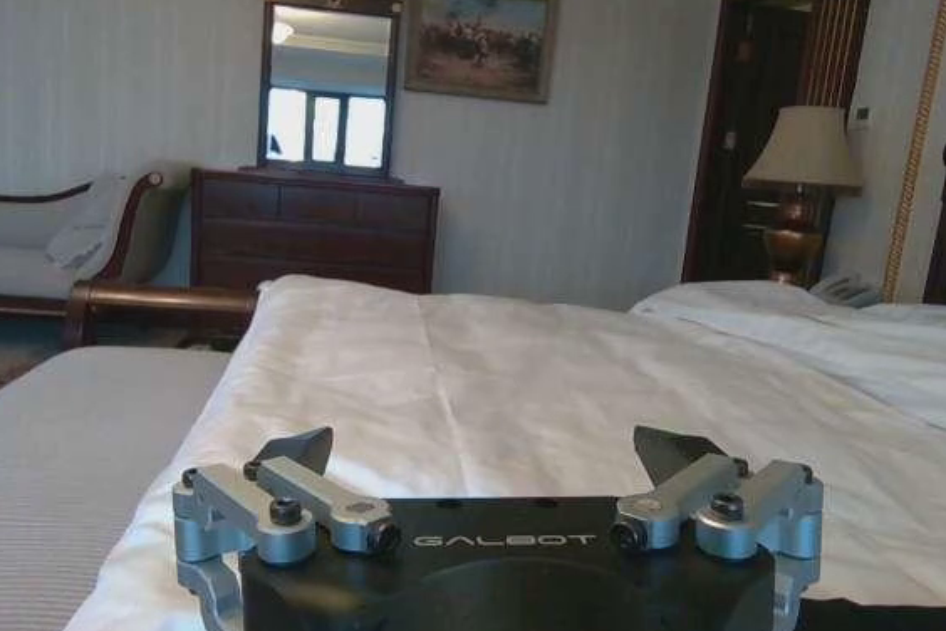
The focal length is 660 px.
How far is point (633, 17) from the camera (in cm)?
367.1
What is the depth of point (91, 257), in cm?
283.8
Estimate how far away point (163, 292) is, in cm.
167.8
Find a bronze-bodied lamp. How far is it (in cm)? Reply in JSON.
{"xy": [805, 158], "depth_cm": 245.5}
